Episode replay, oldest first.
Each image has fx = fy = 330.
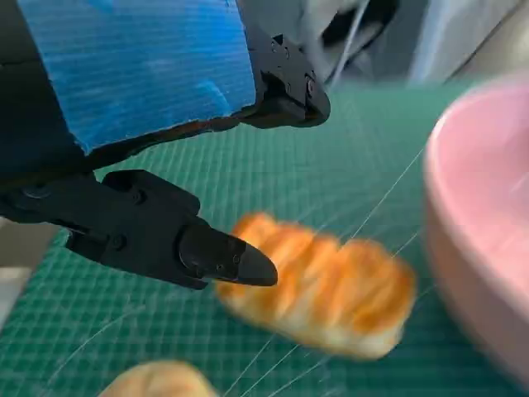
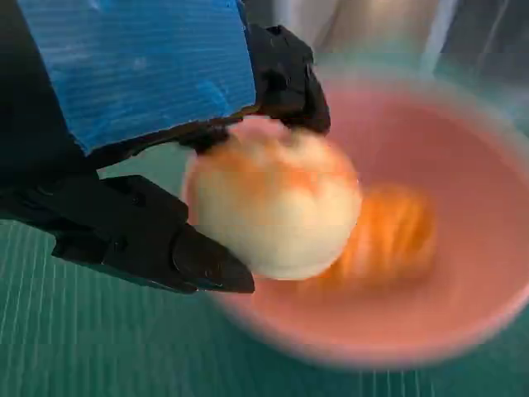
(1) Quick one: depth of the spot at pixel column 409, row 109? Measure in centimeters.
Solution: 25 centimetres
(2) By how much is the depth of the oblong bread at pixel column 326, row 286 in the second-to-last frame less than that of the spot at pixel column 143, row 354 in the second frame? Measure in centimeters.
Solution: 6 centimetres
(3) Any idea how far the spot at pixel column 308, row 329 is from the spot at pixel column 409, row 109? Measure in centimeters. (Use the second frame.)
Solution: 19 centimetres
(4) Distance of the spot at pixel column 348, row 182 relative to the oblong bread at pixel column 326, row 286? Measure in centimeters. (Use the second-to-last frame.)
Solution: 13 centimetres
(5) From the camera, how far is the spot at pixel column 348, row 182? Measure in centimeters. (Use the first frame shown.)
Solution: 28 centimetres
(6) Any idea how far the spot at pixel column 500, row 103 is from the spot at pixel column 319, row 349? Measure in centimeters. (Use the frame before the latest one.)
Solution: 18 centimetres
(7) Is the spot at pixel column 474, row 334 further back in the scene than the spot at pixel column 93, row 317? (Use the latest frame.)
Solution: nope
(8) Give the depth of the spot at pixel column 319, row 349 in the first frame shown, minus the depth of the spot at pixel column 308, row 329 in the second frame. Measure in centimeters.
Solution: 4 centimetres
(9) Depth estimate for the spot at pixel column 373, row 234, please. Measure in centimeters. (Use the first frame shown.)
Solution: 24 centimetres
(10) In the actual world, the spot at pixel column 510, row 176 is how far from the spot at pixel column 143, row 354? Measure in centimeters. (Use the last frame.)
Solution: 28 centimetres
